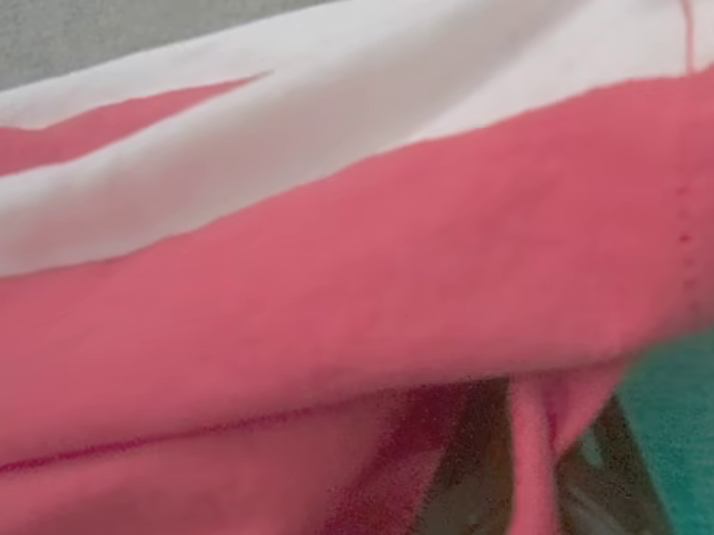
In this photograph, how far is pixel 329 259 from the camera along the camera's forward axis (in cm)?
9.4

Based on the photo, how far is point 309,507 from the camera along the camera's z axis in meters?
0.09

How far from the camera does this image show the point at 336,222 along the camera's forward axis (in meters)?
0.10

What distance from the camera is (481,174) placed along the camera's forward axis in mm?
87

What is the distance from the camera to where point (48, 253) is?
0.14m

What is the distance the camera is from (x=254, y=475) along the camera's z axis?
0.09 m

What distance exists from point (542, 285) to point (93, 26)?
168 millimetres

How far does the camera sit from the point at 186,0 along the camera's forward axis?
0.20m

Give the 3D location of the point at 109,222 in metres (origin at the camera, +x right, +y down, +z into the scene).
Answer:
(-0.037, -0.007, 0.131)

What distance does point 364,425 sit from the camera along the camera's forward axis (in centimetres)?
9.6

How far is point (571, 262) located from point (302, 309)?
3.1 cm

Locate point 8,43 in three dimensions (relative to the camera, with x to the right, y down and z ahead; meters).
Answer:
(-0.088, -0.058, 0.229)

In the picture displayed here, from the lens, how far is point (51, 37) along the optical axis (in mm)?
220

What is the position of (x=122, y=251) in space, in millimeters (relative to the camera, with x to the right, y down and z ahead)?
(-35, -2, 132)
